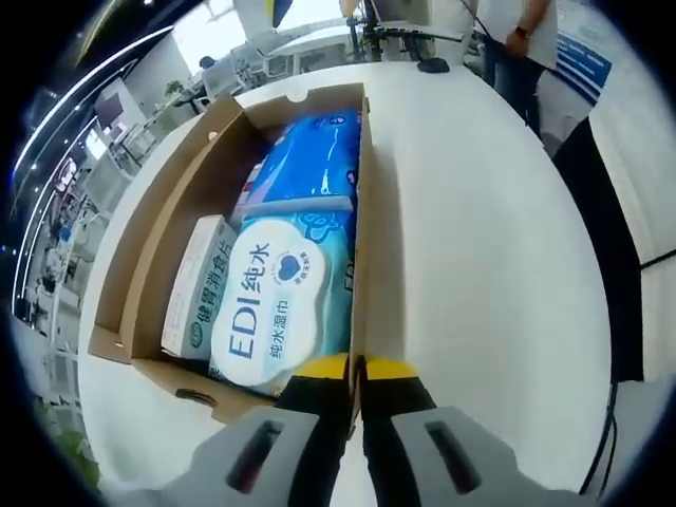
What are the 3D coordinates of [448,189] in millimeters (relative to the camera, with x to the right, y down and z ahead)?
(104, -73, 215)

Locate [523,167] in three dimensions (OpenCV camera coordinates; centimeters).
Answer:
(23.3, -12.2, 21.5)

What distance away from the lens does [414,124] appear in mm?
279

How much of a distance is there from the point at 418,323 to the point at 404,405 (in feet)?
0.354

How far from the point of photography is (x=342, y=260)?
0.139 meters

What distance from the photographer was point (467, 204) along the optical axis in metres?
0.203

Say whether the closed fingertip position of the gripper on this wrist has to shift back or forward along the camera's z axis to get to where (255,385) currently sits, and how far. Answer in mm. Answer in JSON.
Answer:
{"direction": "back", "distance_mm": 21}

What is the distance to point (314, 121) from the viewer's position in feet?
0.666

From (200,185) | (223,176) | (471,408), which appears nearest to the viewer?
(471,408)

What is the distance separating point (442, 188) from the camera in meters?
0.216

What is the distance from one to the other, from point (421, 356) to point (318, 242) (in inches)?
4.45

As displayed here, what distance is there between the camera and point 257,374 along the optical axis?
0.105 m

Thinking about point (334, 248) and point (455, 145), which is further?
point (455, 145)

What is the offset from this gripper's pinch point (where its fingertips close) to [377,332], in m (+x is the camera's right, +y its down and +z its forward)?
(0.023, 0.007, 0.041)

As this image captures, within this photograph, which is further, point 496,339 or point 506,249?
point 506,249

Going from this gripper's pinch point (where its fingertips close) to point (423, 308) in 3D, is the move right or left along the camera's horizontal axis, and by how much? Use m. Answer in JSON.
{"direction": "right", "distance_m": 0.060}

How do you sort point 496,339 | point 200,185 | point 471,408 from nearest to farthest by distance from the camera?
point 471,408
point 496,339
point 200,185

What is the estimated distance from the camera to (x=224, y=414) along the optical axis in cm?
7.4

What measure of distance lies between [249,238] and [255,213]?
0.116 ft

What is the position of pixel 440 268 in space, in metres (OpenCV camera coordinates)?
(0.077, 0.010, 0.179)

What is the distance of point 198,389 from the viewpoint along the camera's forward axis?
0.296ft

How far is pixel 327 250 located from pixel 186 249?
4.82 inches

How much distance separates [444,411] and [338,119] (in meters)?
0.241

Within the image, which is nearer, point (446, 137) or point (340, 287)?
point (340, 287)

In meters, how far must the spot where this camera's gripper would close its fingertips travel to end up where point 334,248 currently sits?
0.059

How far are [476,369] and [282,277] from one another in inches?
6.19

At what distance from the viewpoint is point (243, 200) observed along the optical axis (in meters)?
0.210
